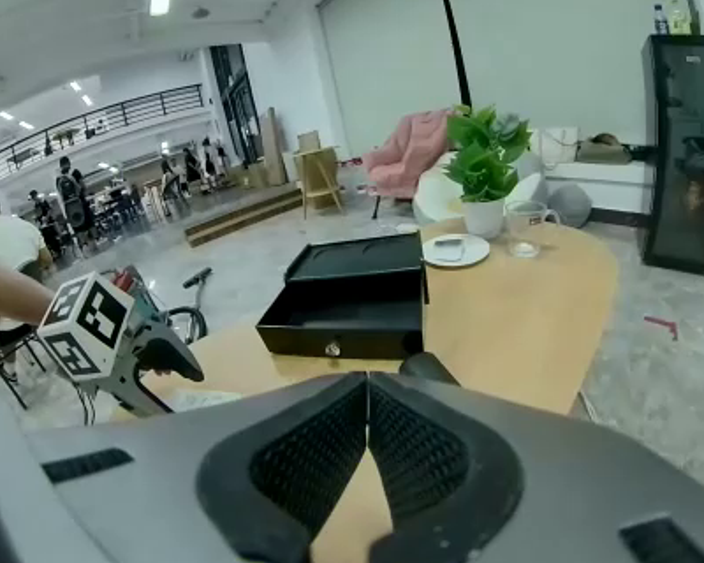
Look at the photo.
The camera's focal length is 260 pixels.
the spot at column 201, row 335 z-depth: 1.28 metres
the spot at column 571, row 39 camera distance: 0.97 metres
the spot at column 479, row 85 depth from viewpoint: 1.65 metres
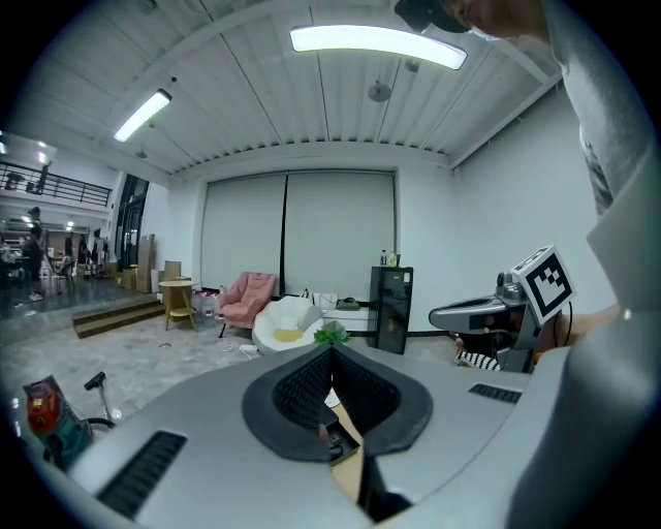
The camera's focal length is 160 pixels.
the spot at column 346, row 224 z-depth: 2.31 metres
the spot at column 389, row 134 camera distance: 1.74 metres
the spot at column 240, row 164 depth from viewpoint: 2.11 metres
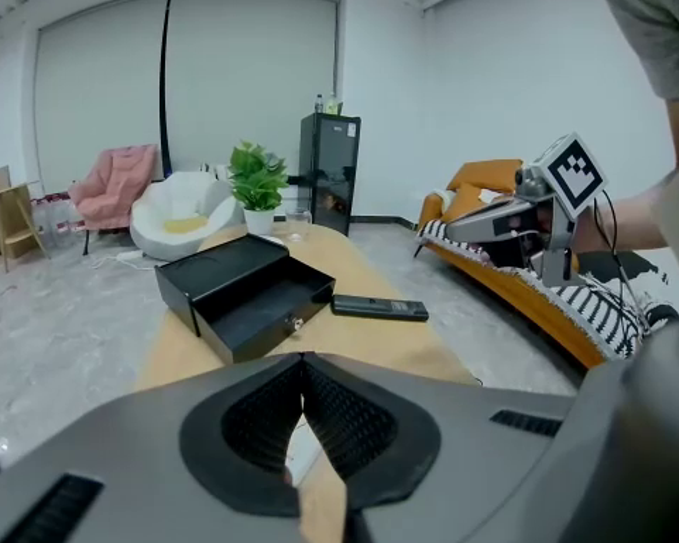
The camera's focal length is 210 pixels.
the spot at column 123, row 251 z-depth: 1.18 metres
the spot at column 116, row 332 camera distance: 0.65 metres
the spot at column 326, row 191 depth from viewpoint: 1.65 metres
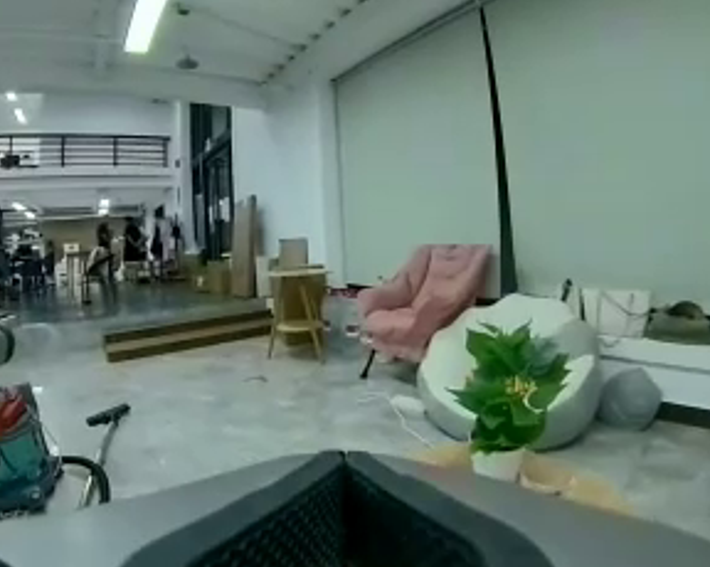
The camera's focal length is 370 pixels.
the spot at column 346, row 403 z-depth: 2.11 metres
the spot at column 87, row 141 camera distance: 5.92 metres
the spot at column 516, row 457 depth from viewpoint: 0.61 metres
